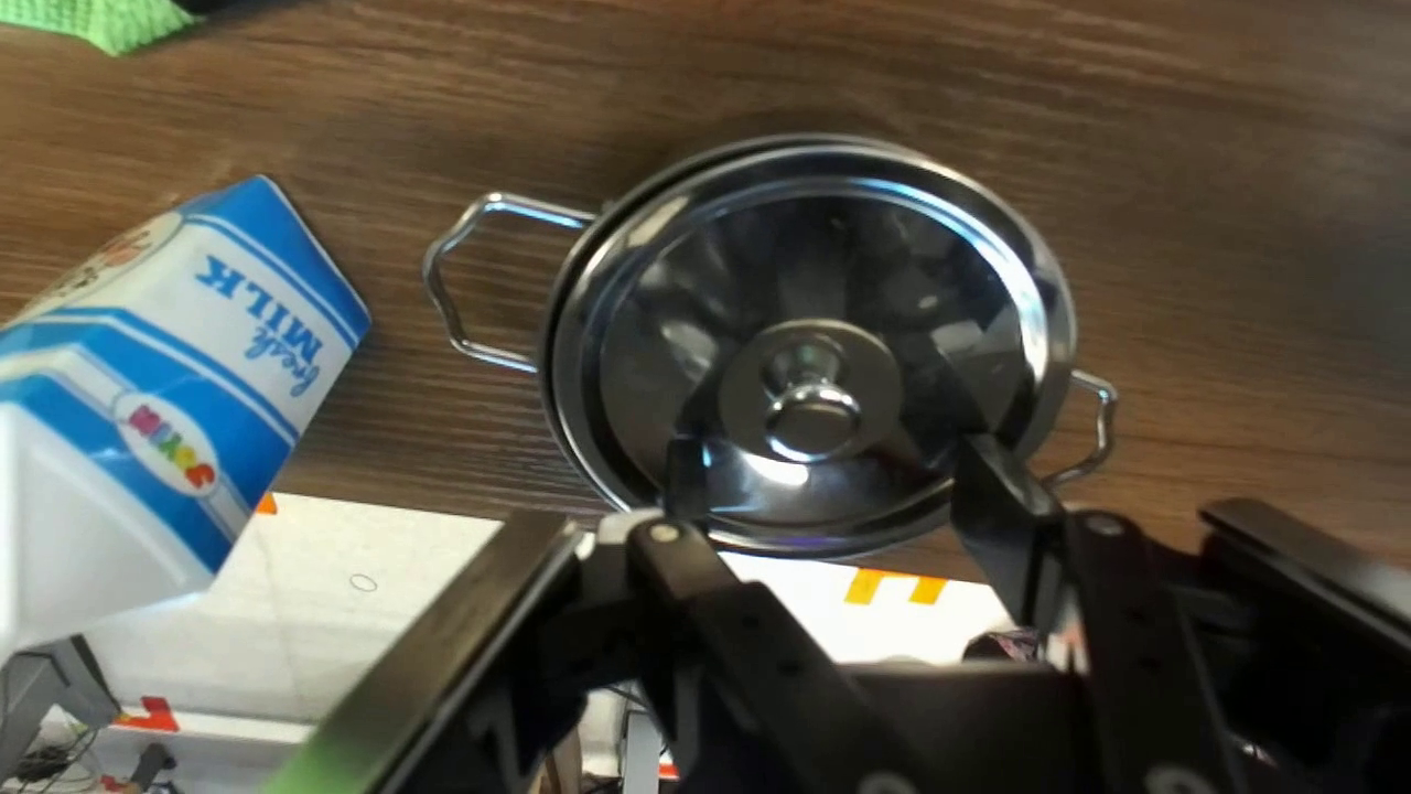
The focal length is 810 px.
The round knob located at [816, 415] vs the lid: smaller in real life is the round knob.
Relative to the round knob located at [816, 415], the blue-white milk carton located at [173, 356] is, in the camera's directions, 11.0 centimeters left, 1.0 centimeters up and 3.9 centimeters back.
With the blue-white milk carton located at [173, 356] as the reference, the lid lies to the right in the picture.
